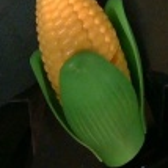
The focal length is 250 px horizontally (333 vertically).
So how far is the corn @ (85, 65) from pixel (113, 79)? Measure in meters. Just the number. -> 0.014
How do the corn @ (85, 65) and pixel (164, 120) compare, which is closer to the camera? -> corn @ (85, 65)
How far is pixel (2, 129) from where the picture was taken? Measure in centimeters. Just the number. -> 9.4
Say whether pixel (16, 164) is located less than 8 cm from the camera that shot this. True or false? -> false
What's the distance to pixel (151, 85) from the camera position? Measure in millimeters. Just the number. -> 136
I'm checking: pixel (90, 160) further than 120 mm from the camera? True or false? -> true
